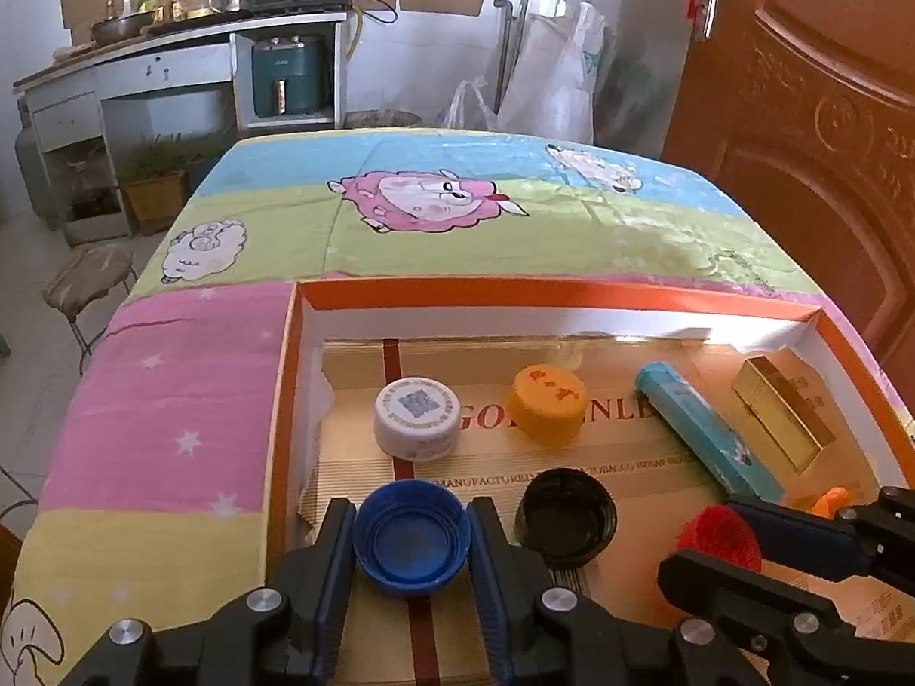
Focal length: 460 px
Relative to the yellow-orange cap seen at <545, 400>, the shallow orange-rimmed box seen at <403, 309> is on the left in the image.
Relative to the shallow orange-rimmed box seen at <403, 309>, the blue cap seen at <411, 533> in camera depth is closer.
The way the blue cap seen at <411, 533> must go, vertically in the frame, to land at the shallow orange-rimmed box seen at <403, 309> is up.
